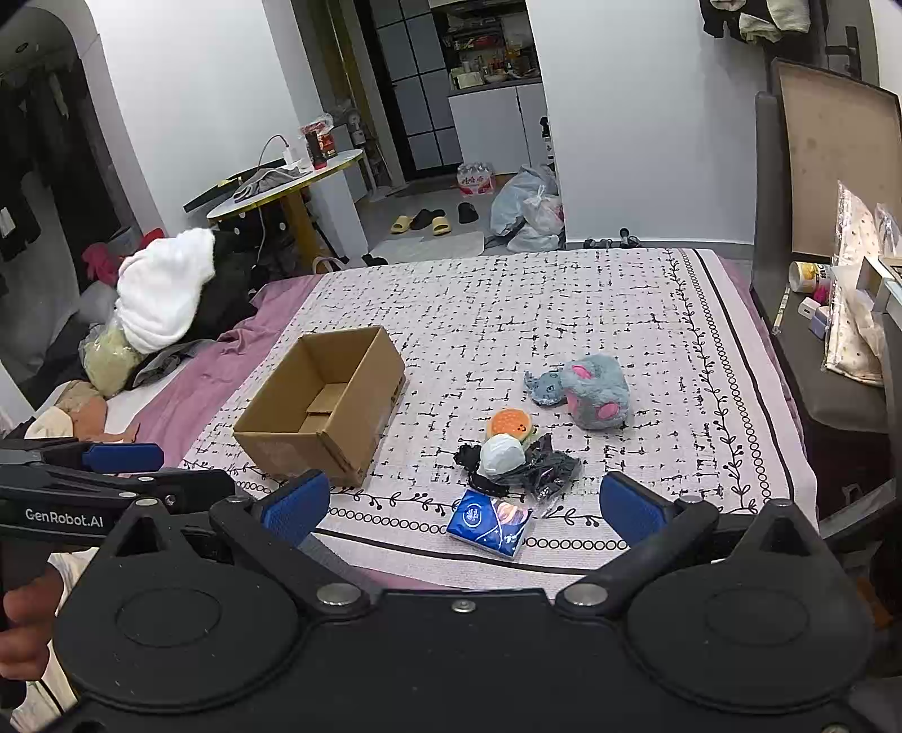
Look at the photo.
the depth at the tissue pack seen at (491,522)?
Its depth is about 39.4 cm.
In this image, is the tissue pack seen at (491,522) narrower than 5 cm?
no
